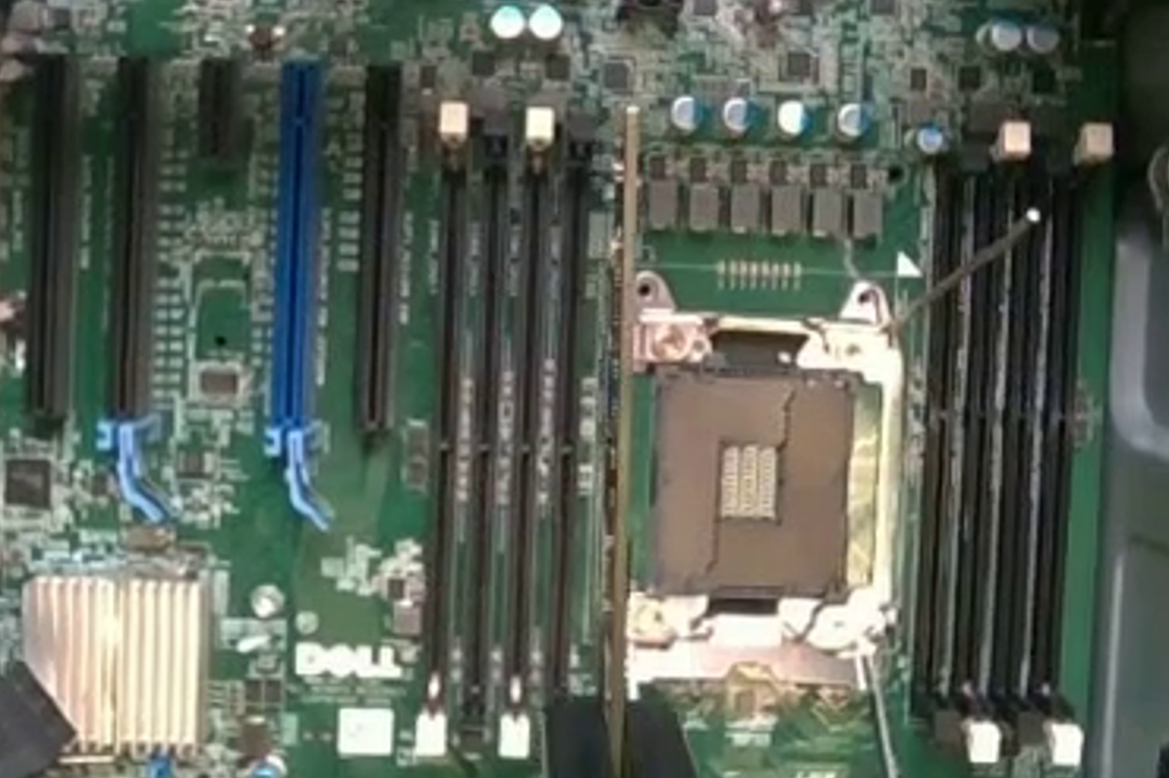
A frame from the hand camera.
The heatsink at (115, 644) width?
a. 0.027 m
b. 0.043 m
b.
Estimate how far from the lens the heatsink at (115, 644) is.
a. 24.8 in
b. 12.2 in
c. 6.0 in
b.
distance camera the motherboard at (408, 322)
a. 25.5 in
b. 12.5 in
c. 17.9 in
b.
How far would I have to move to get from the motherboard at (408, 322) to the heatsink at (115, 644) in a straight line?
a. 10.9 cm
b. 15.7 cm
a.
